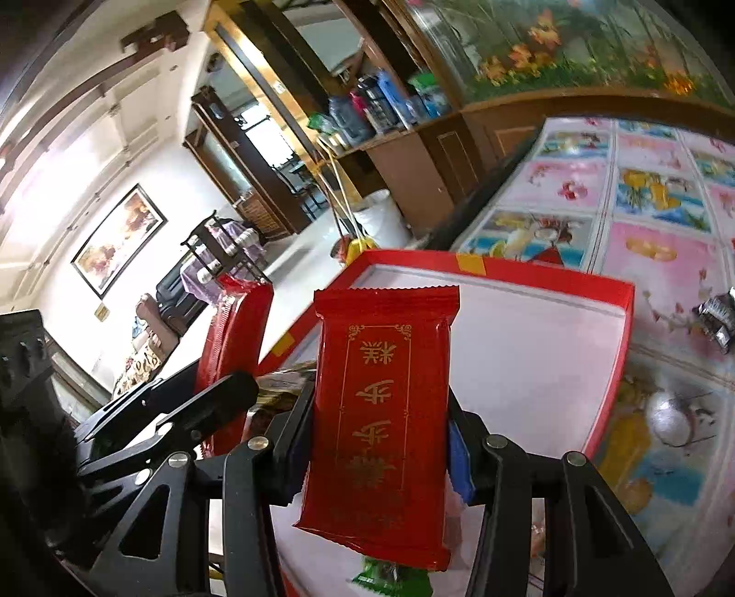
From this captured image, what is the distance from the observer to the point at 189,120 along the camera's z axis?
9.044ft

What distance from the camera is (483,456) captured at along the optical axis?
0.073 meters

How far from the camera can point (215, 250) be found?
92.72 inches

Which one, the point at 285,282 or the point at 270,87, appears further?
the point at 285,282

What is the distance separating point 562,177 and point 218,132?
3.869 metres

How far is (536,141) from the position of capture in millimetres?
382

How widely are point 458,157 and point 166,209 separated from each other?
4.777m

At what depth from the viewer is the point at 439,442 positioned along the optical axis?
0.090m

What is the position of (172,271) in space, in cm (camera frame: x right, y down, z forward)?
(-327.7, -71.1, 366.2)

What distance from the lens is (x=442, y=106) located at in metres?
1.087

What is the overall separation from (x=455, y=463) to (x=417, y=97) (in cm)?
154.3

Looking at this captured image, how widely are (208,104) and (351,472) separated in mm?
4090

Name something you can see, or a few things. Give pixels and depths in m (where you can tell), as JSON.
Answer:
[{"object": "box", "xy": [528, 349], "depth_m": 0.155}, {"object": "green wrapper", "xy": [391, 574]}]

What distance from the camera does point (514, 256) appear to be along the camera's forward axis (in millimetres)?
238

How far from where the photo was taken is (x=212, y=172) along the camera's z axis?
151.26 inches

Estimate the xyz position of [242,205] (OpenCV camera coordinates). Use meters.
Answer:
(-2.168, -1.791, 4.002)

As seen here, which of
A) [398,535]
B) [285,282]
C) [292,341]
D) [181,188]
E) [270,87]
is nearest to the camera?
[398,535]

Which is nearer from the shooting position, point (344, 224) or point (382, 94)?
point (382, 94)
